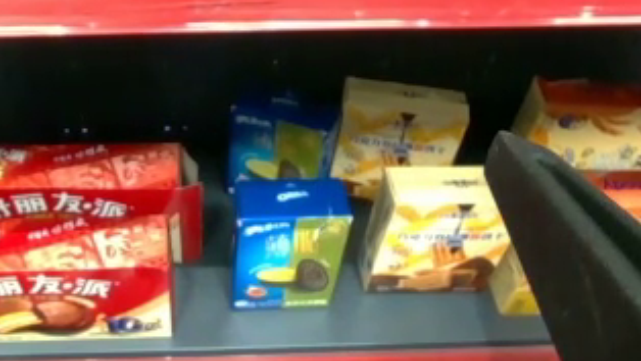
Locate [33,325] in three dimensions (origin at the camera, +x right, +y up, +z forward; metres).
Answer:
(-0.254, -0.131, 0.566)

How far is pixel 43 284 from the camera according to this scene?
0.53 metres

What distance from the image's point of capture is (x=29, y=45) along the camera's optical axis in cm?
64.9

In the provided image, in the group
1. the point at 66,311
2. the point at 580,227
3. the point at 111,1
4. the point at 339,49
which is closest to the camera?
the point at 580,227

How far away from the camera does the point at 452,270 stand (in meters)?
0.69

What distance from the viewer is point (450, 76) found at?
773mm

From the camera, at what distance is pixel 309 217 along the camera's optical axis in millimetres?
575

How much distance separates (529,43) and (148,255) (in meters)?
0.47

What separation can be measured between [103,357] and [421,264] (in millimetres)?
312

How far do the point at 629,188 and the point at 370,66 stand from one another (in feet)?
0.88

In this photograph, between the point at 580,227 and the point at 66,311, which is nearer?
the point at 580,227

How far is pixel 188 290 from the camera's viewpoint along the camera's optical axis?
0.66m

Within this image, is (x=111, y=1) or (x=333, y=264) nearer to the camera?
(x=111, y=1)

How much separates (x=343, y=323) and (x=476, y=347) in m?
0.13

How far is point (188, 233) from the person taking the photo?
0.65 m

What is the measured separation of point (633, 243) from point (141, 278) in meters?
0.49

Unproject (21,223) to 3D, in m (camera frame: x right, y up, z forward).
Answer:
(-0.255, -0.038, 0.541)

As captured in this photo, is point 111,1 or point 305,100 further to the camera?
point 305,100

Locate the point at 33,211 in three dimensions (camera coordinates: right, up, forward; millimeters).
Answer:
(-263, -30, 583)

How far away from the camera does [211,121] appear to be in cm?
76.0

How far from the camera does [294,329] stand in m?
0.65

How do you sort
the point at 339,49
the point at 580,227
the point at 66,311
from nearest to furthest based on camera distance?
the point at 580,227, the point at 66,311, the point at 339,49

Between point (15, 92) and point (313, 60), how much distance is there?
32.5cm
